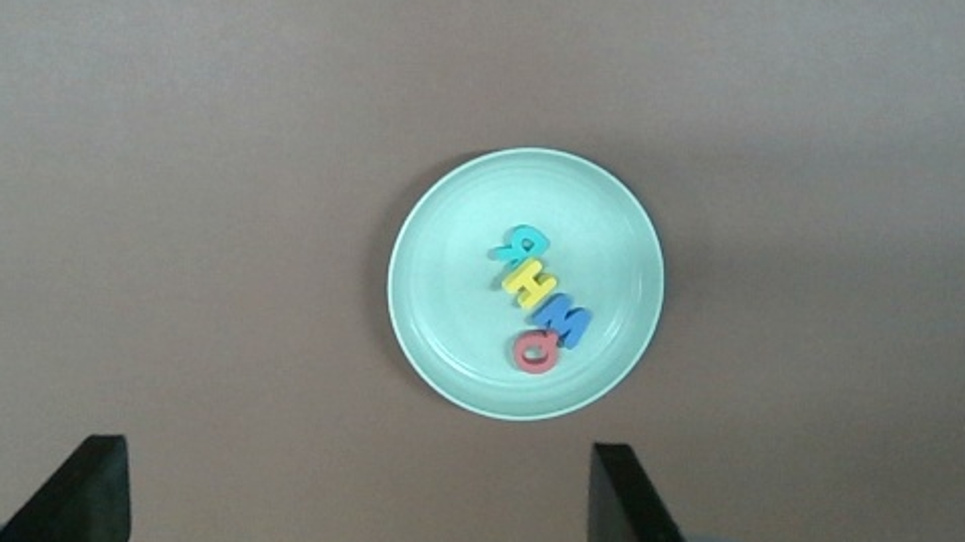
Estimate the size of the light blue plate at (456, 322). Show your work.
Physical size ~ 19.8 cm
Opposite edges: (389, 284), (662, 284)
Apparent size = 662 - 389 = 273 px
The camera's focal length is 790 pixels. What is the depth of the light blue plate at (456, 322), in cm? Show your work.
Distance = focal length * physical size / apparent size = 790 * 19.8 / 273 = 57.3 cm
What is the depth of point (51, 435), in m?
0.587
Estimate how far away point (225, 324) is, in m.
0.582
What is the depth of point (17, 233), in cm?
56.8
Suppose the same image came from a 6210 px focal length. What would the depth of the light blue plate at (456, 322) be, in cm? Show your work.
Distance = focal length * physical size / apparent size = 6210 * 19.8 / 273 = 450.4 cm
